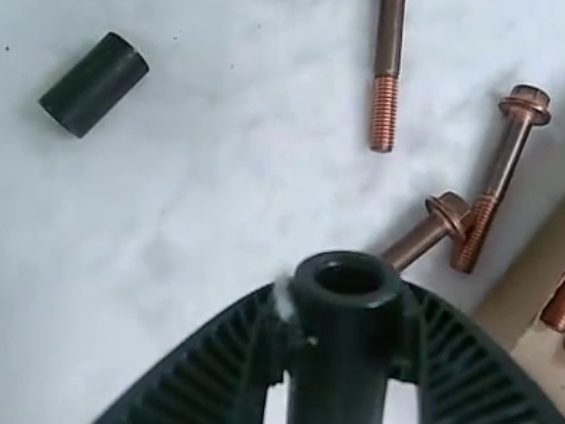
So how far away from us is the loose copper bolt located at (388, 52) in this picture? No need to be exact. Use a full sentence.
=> In this image, the depth of the loose copper bolt located at (388, 52) is roughly 24 centimeters.
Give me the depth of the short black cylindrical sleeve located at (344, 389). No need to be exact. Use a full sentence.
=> The distance between the lens and the short black cylindrical sleeve located at (344, 389) is 12 centimeters.
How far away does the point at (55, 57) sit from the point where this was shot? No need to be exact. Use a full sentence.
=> The distance between the lens and the point at (55, 57) is 24 centimeters.
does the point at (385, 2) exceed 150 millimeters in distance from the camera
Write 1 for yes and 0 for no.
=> 1
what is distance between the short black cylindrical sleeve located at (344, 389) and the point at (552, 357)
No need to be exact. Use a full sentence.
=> The 3D distance between the short black cylindrical sleeve located at (344, 389) and the point at (552, 357) comes to 15 centimeters.
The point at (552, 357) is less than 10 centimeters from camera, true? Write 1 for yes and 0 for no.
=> 0
